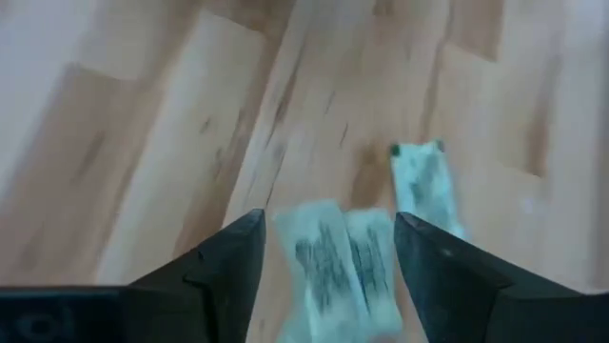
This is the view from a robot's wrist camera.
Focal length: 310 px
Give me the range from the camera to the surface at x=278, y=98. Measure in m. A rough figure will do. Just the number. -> 0.16
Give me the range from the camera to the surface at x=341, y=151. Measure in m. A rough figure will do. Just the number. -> 0.16
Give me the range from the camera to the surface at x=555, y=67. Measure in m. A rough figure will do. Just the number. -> 0.21
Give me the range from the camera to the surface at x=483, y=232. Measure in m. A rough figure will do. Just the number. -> 0.18
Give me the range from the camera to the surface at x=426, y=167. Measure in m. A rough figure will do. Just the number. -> 0.17
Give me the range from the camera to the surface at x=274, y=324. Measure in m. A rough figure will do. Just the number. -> 0.14
